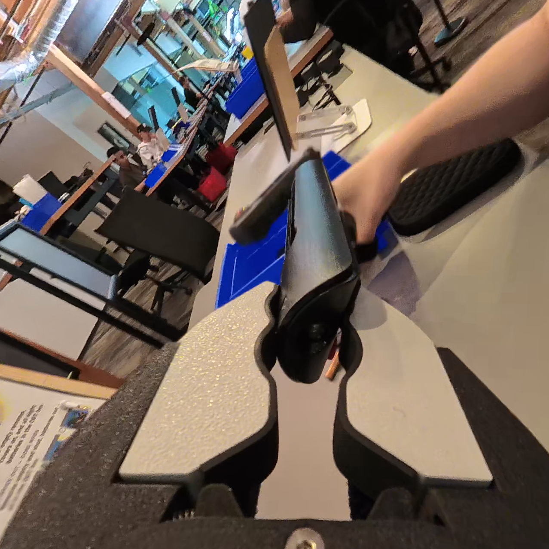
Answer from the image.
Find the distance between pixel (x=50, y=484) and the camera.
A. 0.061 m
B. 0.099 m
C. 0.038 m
A. 0.061 m
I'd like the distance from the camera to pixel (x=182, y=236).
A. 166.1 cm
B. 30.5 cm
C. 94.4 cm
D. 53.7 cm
A. 166.1 cm
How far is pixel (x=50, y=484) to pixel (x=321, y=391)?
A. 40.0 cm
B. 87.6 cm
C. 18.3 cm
A. 40.0 cm
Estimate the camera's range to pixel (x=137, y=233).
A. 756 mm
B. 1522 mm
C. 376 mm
B. 1522 mm
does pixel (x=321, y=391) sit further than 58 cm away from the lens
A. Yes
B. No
B. No
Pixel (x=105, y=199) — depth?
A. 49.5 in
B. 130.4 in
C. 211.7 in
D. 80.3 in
B. 130.4 in
